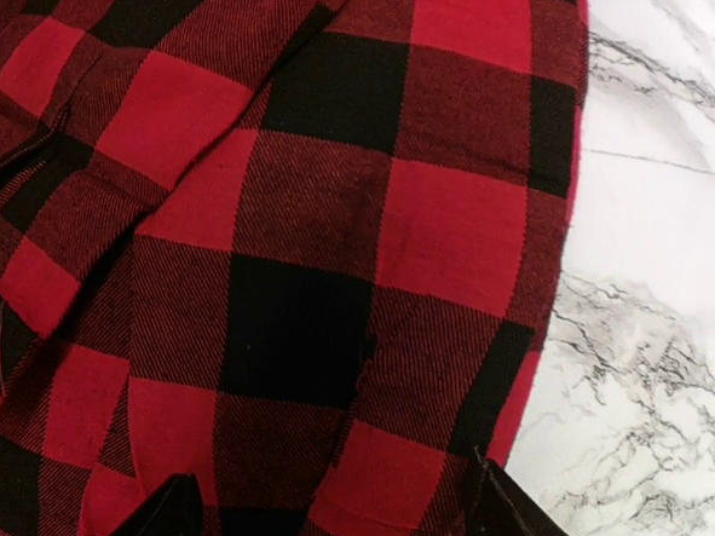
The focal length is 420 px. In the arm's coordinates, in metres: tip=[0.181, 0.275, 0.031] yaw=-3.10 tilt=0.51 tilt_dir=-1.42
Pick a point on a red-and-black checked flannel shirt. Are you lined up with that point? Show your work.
Red-and-black checked flannel shirt: at (253, 232)
Where the gripper would land: (324, 481)
Offset right in the image ≈ -0.018 m
Offset up in the image ≈ 0.067 m
Image right, in the arm's axes = (cos(yaw), sin(yaw)) = (cos(-3.10), sin(-3.10)) = (-0.999, -0.042)
Image up, in the arm's axes = (-sin(yaw), cos(yaw)) = (0.042, -0.999)
Move = offset right × image right + offset up × image up = -0.018 × (-0.999, -0.042) + 0.067 × (0.042, -0.999) = (0.021, -0.066) m
Target = tip + move = (0.181, 0.275) + (0.021, -0.066) = (0.202, 0.209) m
Distance to move = √(0.021² + (-0.066)²) = 0.069 m
Lined up (within 0.02 m)? 0.069 ≥ 0.02, so no
